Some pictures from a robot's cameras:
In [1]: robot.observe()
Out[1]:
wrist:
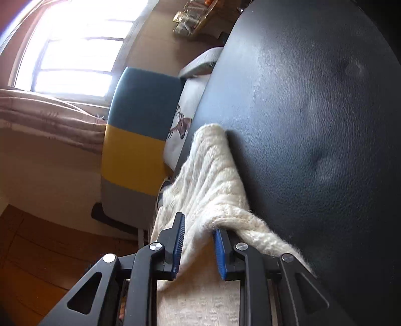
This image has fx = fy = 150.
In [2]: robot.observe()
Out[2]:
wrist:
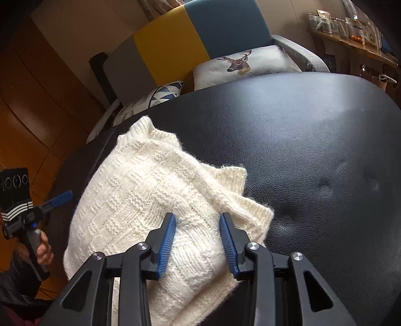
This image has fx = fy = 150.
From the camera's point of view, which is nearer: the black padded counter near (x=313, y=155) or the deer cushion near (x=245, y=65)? The black padded counter
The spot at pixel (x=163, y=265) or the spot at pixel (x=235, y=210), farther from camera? The spot at pixel (x=235, y=210)
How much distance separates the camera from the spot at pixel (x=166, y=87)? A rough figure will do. Approx. 75 cm
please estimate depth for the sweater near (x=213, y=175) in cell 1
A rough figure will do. Approx. 17 cm
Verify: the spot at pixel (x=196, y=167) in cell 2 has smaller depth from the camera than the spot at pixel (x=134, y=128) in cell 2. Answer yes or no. Yes
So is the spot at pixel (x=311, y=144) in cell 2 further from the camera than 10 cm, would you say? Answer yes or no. Yes
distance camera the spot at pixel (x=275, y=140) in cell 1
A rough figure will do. Approx. 13 cm
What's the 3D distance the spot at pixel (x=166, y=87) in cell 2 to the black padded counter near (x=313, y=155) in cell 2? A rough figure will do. Approx. 82 cm
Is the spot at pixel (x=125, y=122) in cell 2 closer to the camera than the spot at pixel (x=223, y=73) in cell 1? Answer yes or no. No
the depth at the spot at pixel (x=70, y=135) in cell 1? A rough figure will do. Approx. 80 cm
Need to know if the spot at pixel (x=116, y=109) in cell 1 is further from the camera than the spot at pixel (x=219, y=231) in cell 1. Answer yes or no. Yes
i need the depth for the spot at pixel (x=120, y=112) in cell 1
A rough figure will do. Approx. 77 cm
